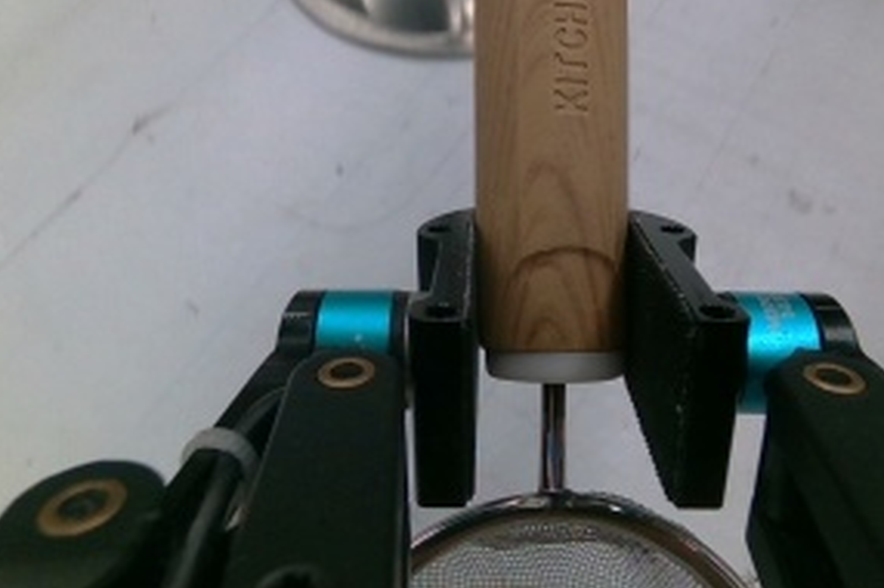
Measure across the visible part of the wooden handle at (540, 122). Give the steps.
Physical size ≈ 2.0 cm
Edge pixels: (477, 122), (625, 122)
Size in pixels = 625 − 477 = 148 px
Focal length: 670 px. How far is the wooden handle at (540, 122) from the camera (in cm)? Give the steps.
Depth = focal length × physical size / size in pixels = 670 × 2.0 / 148 = 9.1 cm
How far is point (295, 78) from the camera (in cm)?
25.2
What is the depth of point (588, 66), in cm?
8.9
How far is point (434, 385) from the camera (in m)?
0.07
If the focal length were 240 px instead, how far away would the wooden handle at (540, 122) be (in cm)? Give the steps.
Depth = focal length × physical size / size in pixels = 240 × 2.0 / 148 = 3.2 cm
